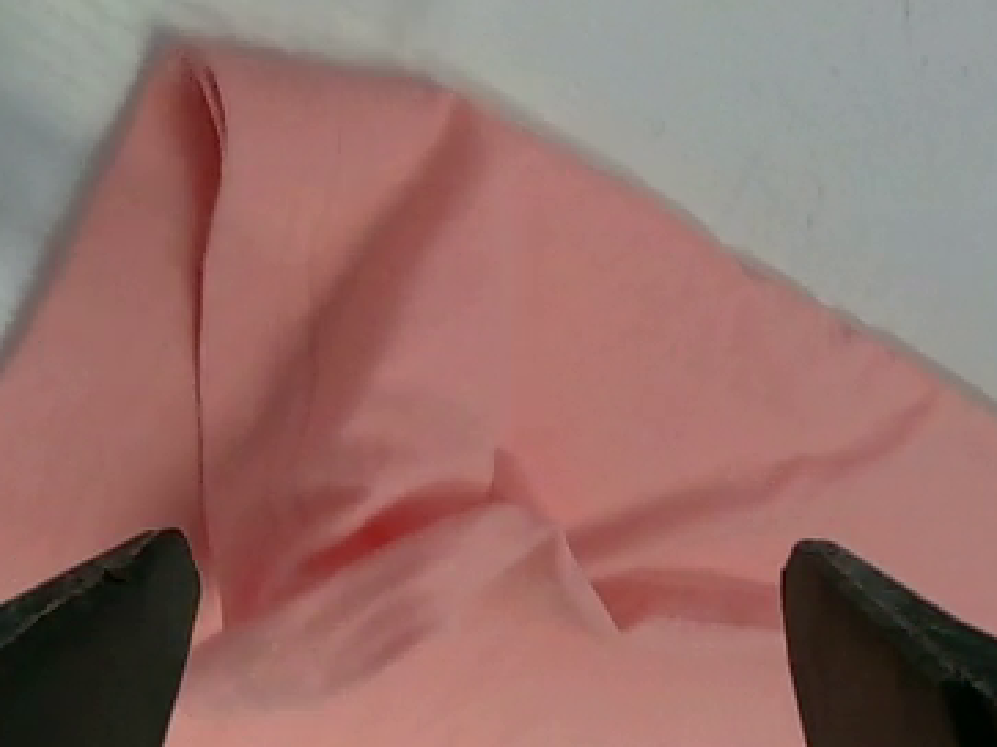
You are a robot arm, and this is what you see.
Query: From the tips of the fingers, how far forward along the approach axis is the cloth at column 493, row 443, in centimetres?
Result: About 7.4 cm, forward only.
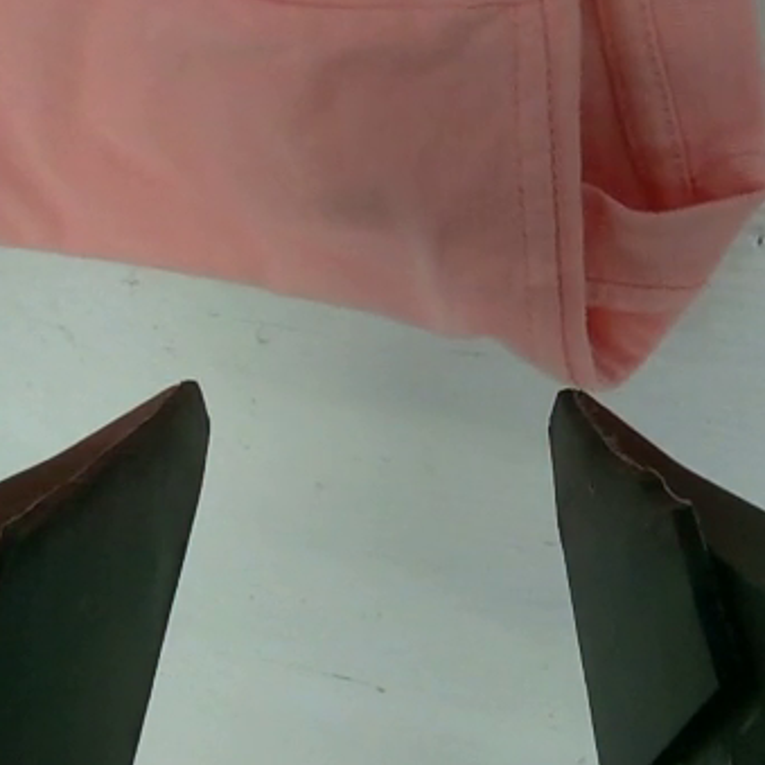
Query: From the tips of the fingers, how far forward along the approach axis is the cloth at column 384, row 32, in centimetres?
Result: About 7.9 cm, forward only.
